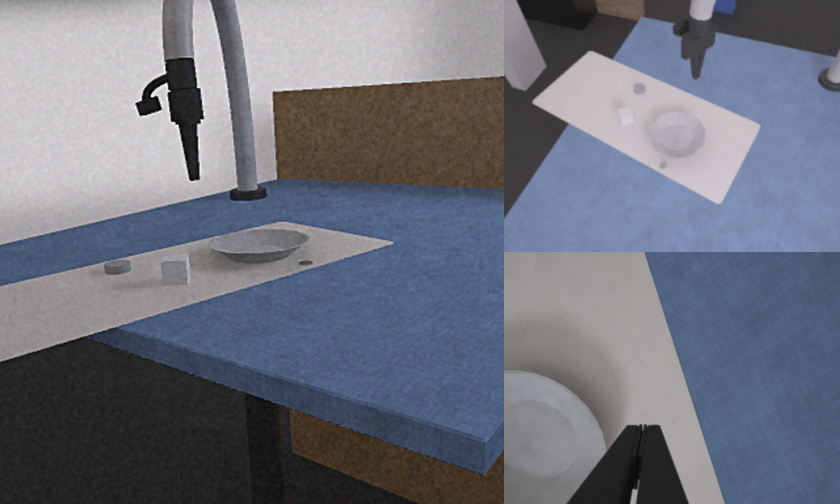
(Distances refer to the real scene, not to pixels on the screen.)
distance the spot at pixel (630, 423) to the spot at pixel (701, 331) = 11.3 centimeters
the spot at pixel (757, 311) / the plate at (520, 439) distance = 26.0 centimeters
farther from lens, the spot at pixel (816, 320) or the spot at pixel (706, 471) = the spot at pixel (706, 471)
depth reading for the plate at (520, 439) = 23.4 centimeters
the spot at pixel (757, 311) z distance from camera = 21.5 centimeters
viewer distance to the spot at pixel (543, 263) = 20.0 centimeters
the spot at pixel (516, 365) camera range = 22.0 centimeters
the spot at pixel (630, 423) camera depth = 23.7 centimeters
